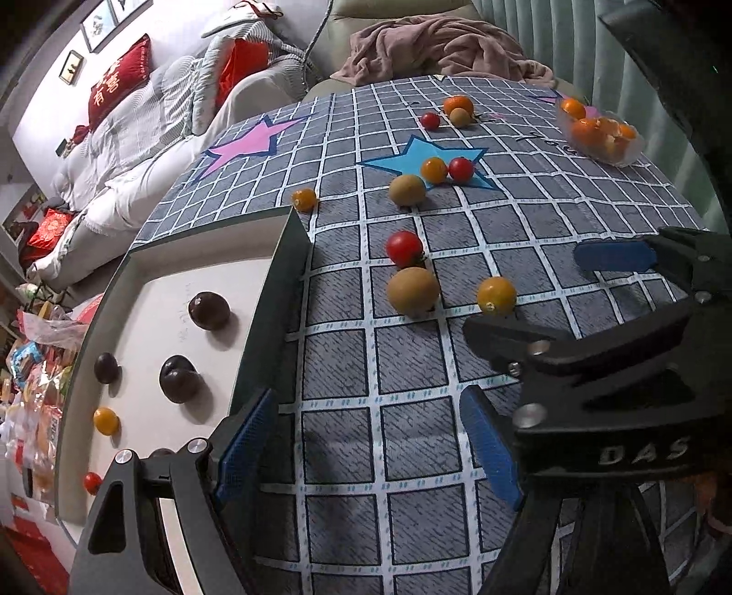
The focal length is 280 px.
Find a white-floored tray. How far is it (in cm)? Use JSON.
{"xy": [247, 259], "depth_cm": 20.1}
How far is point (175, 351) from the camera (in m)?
0.166
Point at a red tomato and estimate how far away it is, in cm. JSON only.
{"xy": [405, 248], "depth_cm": 15.9}
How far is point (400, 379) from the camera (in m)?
0.135
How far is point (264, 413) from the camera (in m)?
0.101
